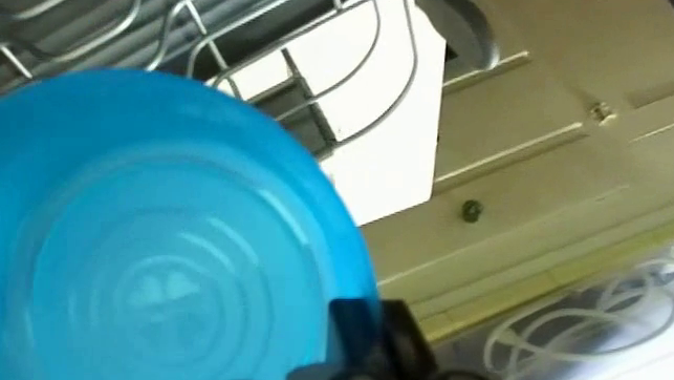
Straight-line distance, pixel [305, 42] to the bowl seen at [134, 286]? ~303 mm.
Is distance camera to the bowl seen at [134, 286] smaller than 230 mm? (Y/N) Y.
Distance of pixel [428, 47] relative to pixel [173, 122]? ~418 mm.
